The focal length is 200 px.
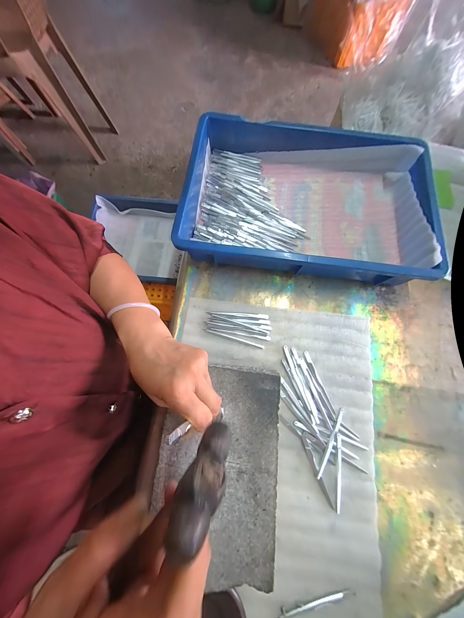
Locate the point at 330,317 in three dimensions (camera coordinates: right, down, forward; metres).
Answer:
(0.176, 0.015, 0.365)

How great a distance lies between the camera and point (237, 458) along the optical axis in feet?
0.85

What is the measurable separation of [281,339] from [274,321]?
0.03 metres

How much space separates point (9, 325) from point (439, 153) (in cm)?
76.2

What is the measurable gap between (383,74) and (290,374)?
1035 millimetres

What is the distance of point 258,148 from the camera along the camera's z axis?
428mm

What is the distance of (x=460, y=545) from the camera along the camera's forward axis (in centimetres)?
28.6

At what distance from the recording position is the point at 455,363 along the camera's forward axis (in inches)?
13.73

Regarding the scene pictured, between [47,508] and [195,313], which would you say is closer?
[47,508]

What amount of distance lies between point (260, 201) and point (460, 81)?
831 mm

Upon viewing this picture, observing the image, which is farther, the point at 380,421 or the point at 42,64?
the point at 42,64

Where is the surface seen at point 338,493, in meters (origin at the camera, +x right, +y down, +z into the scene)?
(0.154, 0.266, 0.295)

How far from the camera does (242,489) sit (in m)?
0.25

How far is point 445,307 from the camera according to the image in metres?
0.38

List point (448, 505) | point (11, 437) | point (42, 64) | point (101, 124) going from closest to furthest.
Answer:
point (11, 437), point (448, 505), point (42, 64), point (101, 124)

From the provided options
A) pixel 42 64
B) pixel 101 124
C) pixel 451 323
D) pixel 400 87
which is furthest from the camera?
pixel 101 124

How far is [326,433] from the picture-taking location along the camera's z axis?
1.029ft

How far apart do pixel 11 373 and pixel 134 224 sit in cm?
70.6

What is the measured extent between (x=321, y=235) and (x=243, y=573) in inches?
19.81

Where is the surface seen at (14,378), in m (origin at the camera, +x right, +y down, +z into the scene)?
(-0.178, 0.057, 0.168)

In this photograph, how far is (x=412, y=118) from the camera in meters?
0.71

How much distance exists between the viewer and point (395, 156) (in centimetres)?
40.8

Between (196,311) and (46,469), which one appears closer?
(46,469)
